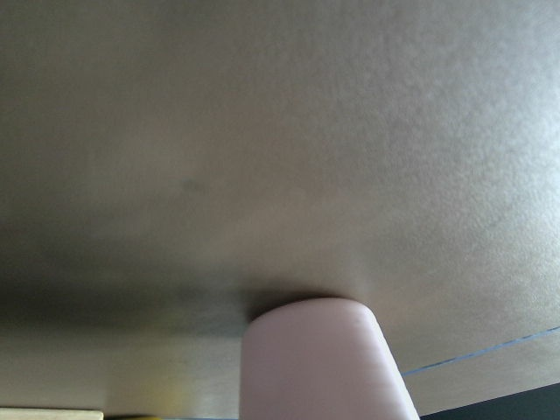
Please tell me the depth of the point at (327, 72) as seen from the camera. In cm, please.
=> roughly 7.2 centimeters
Tell me how far into the scene the point at (380, 58) sits, measured from the camera. In cm, please.
=> roughly 7.1 centimeters
How far does the camera sit from the point at (437, 92), in cm?
=> roughly 7.9 centimeters
I'm wondering how far the point at (380, 362) is from the point at (416, 367). In cm, please.
=> roughly 19.5 centimeters
Between the point at (380, 362) and the point at (502, 16), what's closest to the camera?
=> the point at (502, 16)
Which of the point at (416, 367) and the point at (108, 95) is the camera farther from?
=> the point at (416, 367)
How long would a straight line from the point at (108, 95) to the point at (327, 72) be, in cm?
=> roughly 3.8 centimeters
